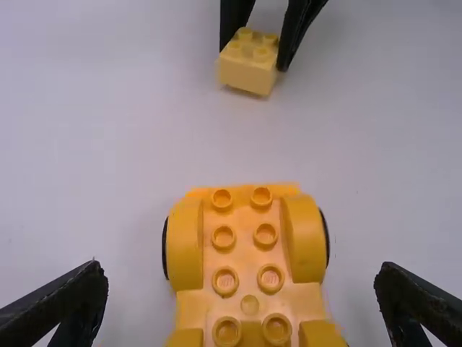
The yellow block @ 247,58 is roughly 33 mm across.
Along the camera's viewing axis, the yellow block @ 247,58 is 161 mm out.
